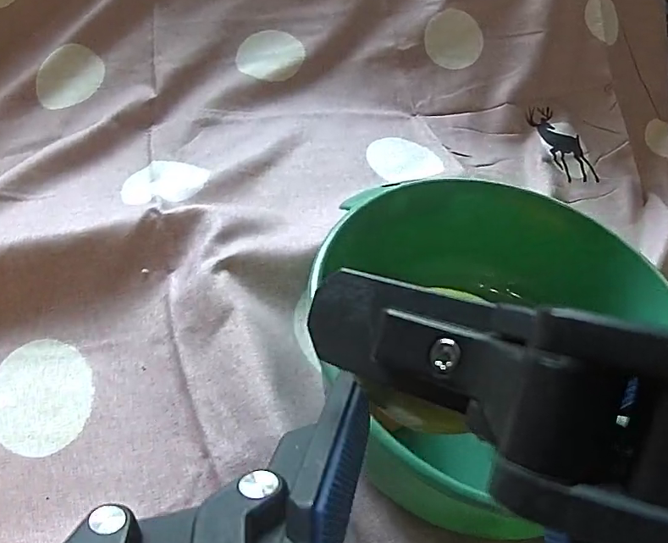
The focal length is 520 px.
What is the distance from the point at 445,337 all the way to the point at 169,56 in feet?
1.497

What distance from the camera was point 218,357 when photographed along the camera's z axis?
25.1 cm

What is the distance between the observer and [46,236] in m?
0.278

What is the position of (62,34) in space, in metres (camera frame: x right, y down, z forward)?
(-0.274, -0.216, 0.413)

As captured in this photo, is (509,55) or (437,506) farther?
(509,55)

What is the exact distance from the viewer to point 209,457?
0.224 m

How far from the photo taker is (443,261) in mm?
315

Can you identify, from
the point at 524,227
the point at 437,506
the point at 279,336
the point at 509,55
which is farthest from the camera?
the point at 509,55

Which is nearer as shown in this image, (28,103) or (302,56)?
(28,103)

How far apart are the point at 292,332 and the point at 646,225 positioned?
39.3 cm

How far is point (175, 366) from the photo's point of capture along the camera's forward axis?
0.848 feet

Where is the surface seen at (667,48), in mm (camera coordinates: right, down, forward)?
(423, -298, 533)

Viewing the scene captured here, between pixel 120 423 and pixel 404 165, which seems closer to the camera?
pixel 120 423

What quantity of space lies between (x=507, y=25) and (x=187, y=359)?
0.483 m

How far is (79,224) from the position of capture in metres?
0.289

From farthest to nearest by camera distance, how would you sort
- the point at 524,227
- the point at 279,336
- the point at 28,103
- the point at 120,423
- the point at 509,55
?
the point at 509,55 → the point at 28,103 → the point at 524,227 → the point at 279,336 → the point at 120,423

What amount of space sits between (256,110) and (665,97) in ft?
1.693

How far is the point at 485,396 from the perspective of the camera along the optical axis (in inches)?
2.49

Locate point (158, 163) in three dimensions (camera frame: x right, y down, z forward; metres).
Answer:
(-0.140, -0.081, 0.385)

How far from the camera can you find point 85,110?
1.300 ft

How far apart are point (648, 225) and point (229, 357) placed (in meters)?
0.441

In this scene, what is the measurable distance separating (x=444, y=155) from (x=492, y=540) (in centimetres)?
33.1

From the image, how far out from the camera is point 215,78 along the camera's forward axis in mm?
453
